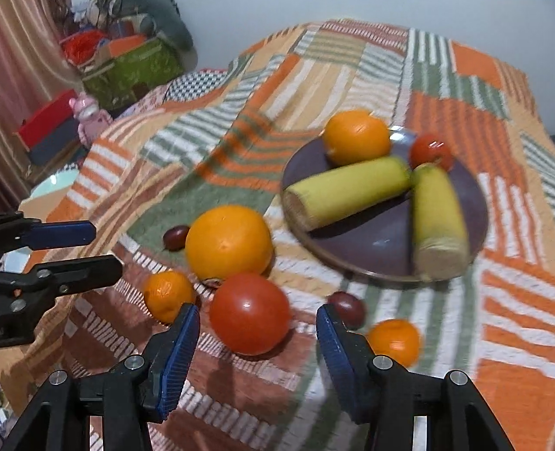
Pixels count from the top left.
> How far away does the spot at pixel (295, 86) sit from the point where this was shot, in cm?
about 36.8 centimetres
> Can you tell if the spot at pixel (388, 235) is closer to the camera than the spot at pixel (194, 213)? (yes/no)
yes
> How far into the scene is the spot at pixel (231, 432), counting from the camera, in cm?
about 11.4 centimetres
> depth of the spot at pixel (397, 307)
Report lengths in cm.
about 15.8 centimetres
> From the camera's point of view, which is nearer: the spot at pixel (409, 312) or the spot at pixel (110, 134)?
the spot at pixel (409, 312)
